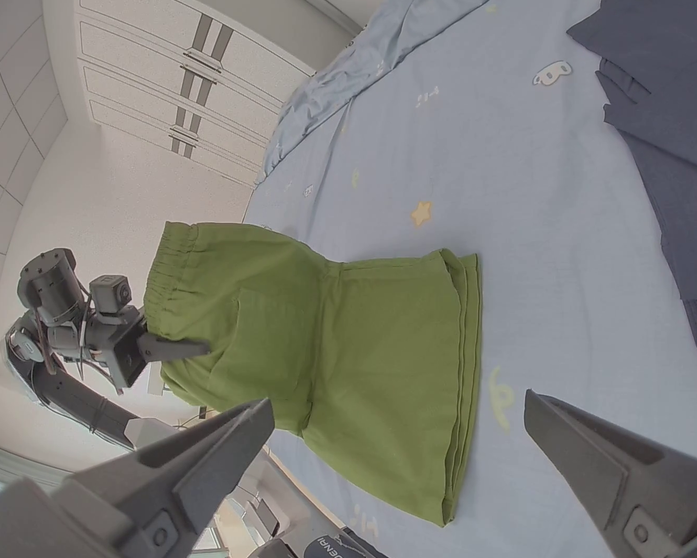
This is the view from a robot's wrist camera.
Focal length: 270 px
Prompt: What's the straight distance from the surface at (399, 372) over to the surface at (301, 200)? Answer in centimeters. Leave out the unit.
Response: 57.5

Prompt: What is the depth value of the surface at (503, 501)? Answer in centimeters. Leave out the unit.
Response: 16.2

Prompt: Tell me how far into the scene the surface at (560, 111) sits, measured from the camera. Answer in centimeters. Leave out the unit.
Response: 20.0

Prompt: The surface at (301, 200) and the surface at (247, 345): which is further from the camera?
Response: surface at (301, 200)

